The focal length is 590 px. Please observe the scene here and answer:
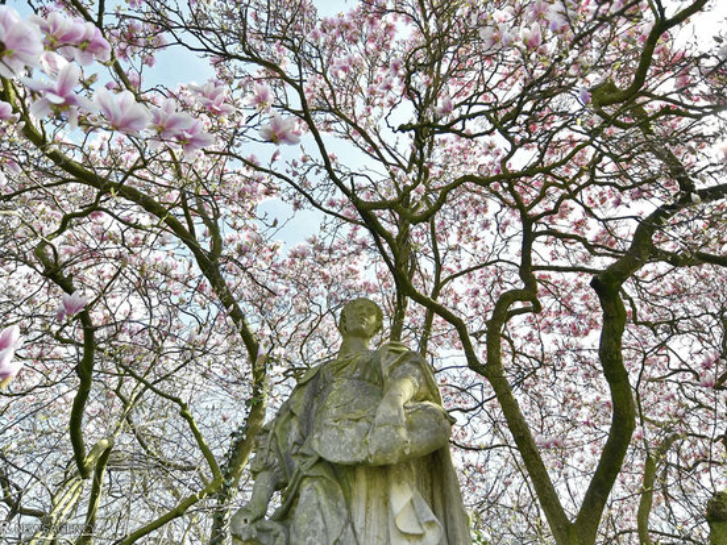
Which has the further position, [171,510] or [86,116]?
[171,510]

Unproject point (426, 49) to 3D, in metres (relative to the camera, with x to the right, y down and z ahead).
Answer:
(0.66, -2.35, 6.20)

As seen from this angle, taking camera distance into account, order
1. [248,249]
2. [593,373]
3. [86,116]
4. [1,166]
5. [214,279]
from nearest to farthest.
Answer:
[86,116] → [1,166] → [214,279] → [248,249] → [593,373]

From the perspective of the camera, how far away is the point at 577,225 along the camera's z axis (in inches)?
251

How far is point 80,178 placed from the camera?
3.75 m

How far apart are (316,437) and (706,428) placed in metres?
6.86

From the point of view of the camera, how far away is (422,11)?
6.03 meters

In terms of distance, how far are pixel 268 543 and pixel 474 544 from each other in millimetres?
2841

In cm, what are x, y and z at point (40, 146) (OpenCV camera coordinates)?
(-158, -61, 286)

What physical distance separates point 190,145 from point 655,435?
659 cm

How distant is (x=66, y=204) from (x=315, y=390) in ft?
12.4

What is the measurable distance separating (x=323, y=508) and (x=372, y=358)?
0.75m

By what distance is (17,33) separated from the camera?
1.39 m

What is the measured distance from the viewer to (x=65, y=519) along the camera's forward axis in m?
4.86

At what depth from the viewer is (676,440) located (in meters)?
5.93

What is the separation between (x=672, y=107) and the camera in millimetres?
4385

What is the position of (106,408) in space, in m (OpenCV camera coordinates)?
(-2.84, 1.50, 6.45)

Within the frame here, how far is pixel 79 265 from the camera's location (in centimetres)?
544

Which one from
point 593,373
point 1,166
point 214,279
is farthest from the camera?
point 593,373

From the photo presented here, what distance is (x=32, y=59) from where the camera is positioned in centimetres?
144

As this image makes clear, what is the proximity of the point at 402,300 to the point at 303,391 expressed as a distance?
3.12 m

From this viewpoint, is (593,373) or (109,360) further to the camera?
(593,373)
